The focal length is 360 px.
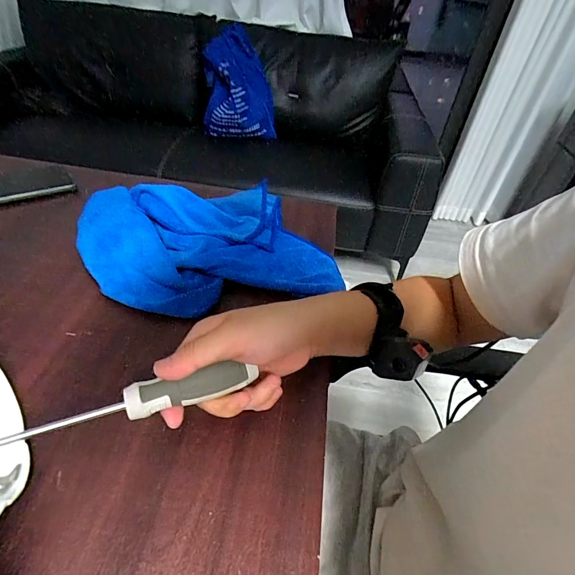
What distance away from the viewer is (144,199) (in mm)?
424

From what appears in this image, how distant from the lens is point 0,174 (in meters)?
0.545

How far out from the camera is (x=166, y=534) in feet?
0.740

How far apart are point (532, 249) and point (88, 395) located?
368 millimetres

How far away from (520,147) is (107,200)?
6.647ft

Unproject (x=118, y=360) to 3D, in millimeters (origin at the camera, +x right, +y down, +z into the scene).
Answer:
(-147, 64, 317)

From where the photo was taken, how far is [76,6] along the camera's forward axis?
1576mm

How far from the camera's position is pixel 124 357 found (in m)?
0.319

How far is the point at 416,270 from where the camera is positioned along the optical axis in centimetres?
181.5

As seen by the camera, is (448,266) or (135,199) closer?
(135,199)

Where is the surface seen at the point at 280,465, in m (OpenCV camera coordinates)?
(-0.005, 0.128, 0.261)

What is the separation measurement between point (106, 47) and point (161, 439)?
211.8 cm

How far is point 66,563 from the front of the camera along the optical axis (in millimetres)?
209

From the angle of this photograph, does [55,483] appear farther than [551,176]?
No

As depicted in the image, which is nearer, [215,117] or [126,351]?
[126,351]

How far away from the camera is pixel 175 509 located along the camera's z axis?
0.774 feet

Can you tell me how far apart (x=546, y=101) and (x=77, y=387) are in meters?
2.142

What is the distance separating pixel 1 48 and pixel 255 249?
1.875 meters

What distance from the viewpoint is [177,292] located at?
1.174ft

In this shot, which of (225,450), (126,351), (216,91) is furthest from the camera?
(216,91)

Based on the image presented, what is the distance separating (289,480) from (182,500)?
72mm

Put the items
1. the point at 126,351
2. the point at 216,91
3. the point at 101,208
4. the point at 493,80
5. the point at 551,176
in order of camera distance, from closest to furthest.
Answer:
the point at 126,351, the point at 101,208, the point at 216,91, the point at 493,80, the point at 551,176

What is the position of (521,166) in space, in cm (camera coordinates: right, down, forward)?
(119.4, -61.6, 185.7)
